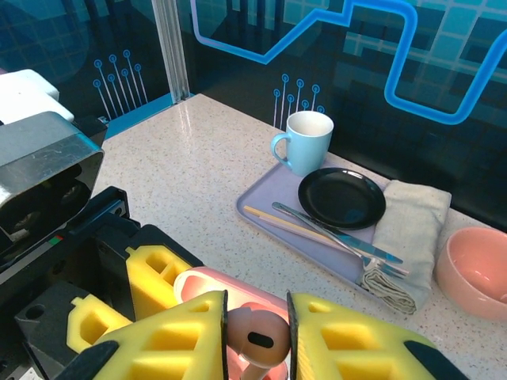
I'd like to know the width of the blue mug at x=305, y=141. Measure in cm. 8.9
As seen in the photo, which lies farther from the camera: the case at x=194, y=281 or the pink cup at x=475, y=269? pink cup
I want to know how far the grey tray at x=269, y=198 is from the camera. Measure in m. 0.562
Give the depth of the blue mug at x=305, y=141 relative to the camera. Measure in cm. 53.0
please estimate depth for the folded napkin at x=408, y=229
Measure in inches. 19.0
